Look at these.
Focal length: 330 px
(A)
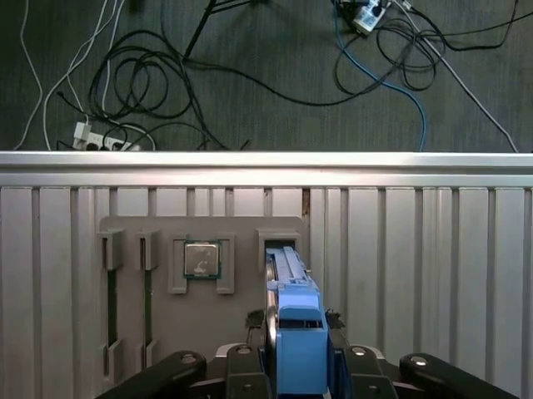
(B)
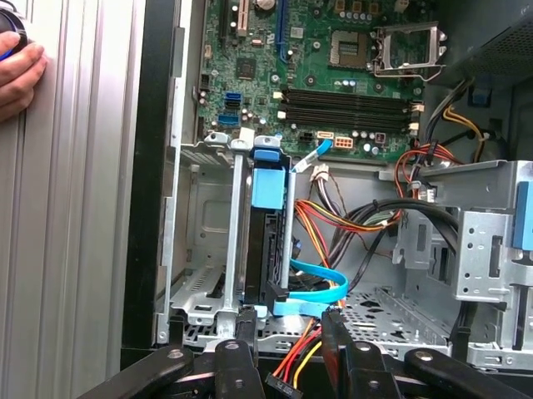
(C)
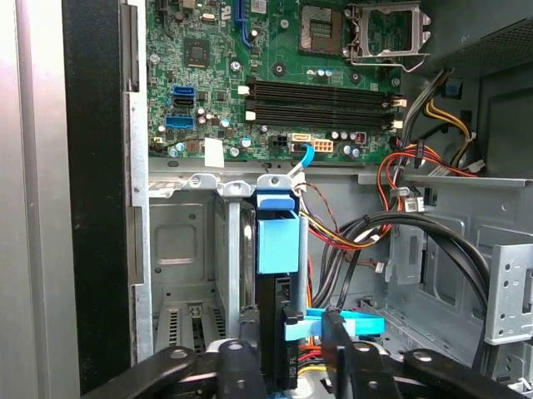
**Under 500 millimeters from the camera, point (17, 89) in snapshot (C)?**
yes

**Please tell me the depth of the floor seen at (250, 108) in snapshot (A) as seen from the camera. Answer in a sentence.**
By my estimate, the floor seen at (250, 108) in snapshot (A) is 1179 millimeters from the camera.

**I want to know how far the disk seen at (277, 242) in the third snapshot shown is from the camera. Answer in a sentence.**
The disk seen at (277, 242) in the third snapshot shown has a depth from the camera of 160 millimeters.

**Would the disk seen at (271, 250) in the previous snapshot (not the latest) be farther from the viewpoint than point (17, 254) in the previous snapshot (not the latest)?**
no

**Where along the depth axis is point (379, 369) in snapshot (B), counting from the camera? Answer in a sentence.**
By my estimate, point (379, 369) in snapshot (B) is 95 millimeters from the camera.

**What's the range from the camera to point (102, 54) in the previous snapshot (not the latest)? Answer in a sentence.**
Point (102, 54) in the previous snapshot (not the latest) is at a depth of 381 millimeters.

